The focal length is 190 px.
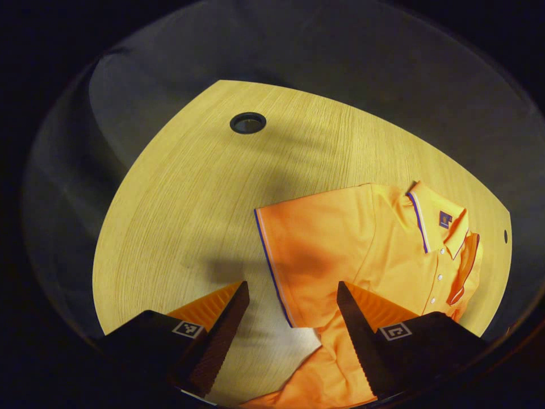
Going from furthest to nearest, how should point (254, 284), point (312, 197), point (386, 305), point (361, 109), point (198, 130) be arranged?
point (361, 109), point (198, 130), point (312, 197), point (254, 284), point (386, 305)

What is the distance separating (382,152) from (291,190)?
0.530 ft

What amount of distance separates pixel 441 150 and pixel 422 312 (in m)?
0.384

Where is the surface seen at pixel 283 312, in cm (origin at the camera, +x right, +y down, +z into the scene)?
(0.8, 12.9, 16.2)

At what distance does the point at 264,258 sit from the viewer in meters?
0.181

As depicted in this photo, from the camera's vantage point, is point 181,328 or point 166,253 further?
point 166,253

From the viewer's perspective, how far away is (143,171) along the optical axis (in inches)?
8.35

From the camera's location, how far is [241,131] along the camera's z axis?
9.15 inches

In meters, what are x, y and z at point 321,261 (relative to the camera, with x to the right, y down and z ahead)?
(0.051, 0.068, 0.179)

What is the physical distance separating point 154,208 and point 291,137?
20.7 cm

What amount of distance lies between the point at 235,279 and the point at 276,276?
0.044 m

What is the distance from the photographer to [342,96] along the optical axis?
264 millimetres

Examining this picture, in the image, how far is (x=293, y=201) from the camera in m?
0.201

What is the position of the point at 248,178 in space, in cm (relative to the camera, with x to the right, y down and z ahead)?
(-2.9, -3.5, 21.0)

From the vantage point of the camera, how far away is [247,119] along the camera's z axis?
0.241m

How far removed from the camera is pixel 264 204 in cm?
19.9

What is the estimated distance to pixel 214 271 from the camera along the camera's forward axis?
0.573 ft

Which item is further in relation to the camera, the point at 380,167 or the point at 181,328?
the point at 380,167

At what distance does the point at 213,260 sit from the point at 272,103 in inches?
10.64

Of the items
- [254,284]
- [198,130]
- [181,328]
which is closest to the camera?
[181,328]

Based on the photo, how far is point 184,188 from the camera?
0.205m

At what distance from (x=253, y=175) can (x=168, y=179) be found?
0.375ft
